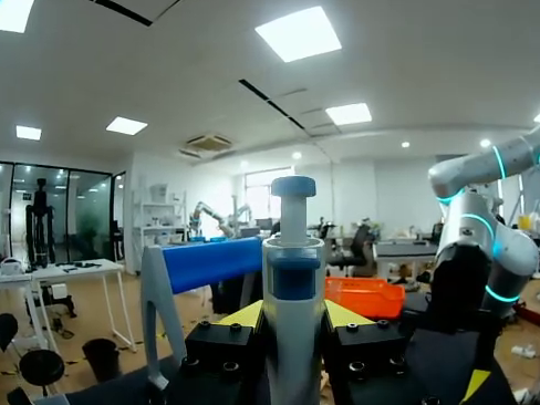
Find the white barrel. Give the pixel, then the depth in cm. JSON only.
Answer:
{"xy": [294, 269], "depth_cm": 7.6}

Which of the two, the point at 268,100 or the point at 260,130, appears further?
the point at 260,130

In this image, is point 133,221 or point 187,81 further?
point 133,221

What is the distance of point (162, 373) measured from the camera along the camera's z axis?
343mm

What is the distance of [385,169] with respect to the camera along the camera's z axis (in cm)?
499.5

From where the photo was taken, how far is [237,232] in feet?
10.570

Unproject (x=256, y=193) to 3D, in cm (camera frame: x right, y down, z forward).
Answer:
(-37.7, -25.6, 641.7)

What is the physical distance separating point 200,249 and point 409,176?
551.2 centimetres

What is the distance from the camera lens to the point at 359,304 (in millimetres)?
625

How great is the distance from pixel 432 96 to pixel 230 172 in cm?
522.8

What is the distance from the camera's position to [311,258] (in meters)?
0.077

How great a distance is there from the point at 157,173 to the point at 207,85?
9.792 feet

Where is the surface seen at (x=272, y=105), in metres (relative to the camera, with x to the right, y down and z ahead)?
(0.018, -1.337, 3.056)

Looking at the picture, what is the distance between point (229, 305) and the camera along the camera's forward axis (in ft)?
4.880

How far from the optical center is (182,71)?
2.164m

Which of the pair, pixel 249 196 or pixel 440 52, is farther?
pixel 249 196

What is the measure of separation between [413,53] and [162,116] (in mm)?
3381

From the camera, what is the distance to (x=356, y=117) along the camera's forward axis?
326.5 cm
